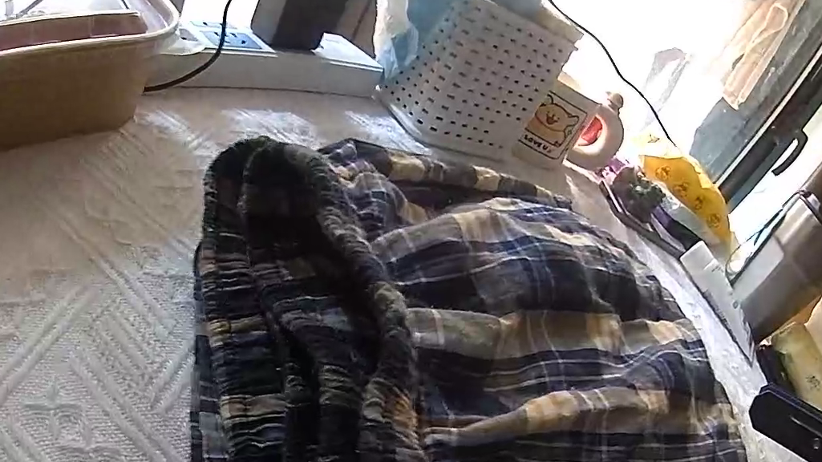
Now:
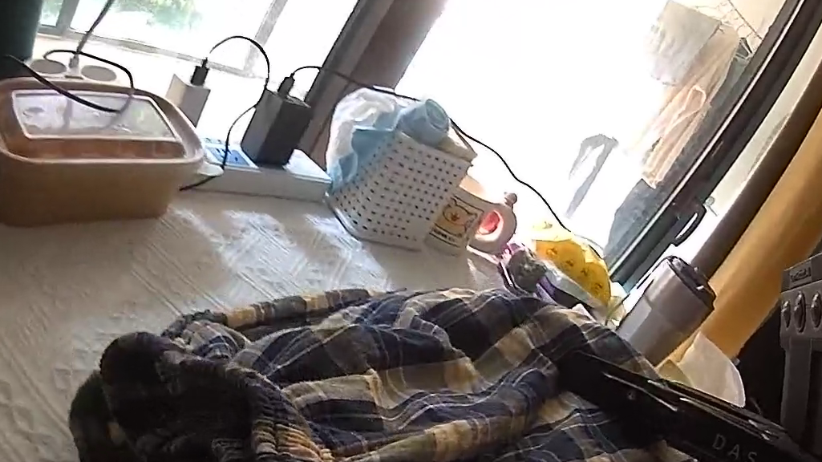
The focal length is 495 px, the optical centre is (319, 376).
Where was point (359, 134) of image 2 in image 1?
[418, 0]
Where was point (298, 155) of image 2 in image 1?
[333, 39]
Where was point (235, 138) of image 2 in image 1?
[239, 17]
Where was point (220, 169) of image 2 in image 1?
[214, 53]
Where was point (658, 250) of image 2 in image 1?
[756, 176]
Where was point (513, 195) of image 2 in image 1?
[619, 96]
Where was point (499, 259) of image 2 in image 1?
[600, 178]
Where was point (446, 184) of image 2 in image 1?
[543, 72]
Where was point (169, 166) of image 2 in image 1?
[113, 47]
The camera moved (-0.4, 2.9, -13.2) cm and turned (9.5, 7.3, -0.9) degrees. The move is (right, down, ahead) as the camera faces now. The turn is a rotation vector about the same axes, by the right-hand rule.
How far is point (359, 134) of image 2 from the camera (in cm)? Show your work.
Same point in image 1: (418, 0)
Lens distortion: too large to triangulate
Estimated depth: about 41.4 cm
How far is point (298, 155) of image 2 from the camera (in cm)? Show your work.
Same point in image 1: (333, 39)
Lens distortion: too large to triangulate
Estimated depth: about 49.3 cm
